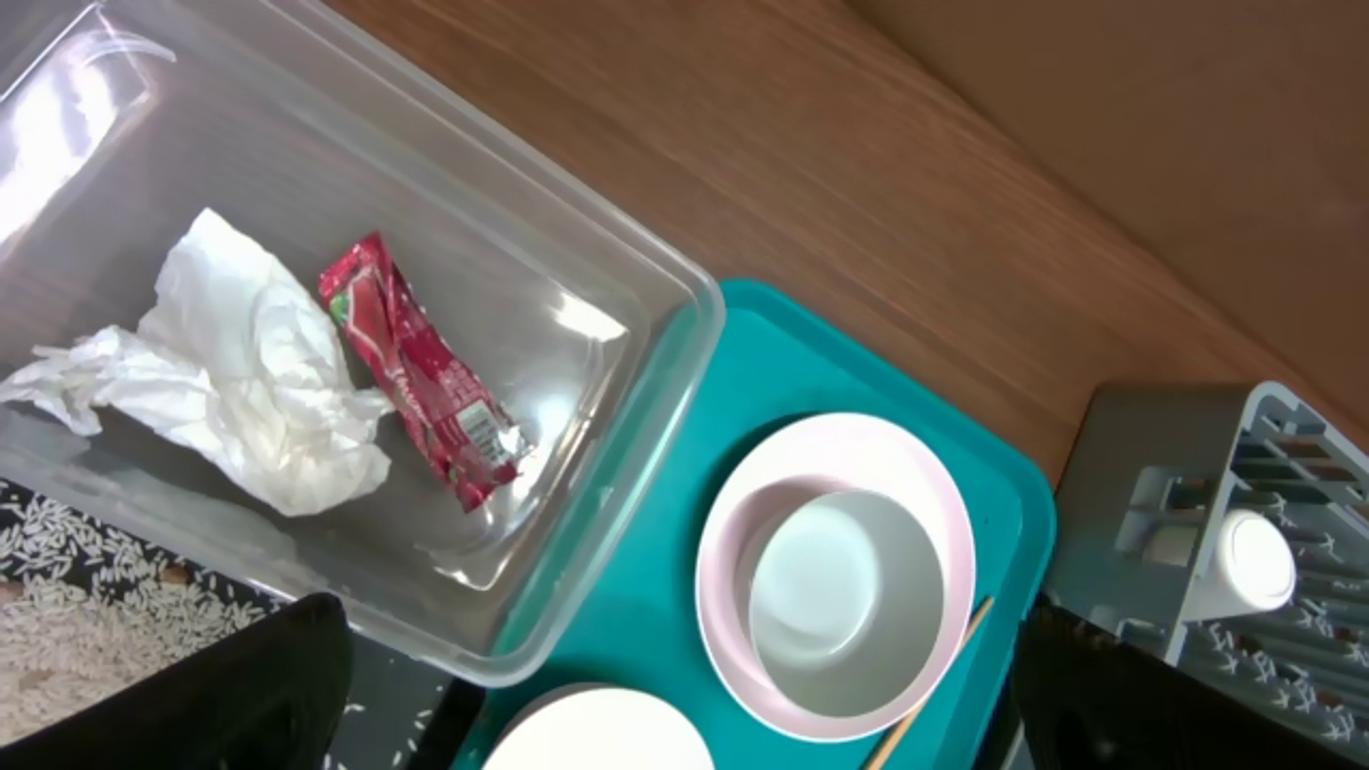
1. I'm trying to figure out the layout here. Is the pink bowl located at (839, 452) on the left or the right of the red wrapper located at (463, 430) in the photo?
right
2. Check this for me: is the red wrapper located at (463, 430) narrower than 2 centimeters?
no
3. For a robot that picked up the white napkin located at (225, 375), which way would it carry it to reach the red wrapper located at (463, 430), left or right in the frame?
right
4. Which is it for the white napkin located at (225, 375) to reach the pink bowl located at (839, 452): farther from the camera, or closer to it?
farther
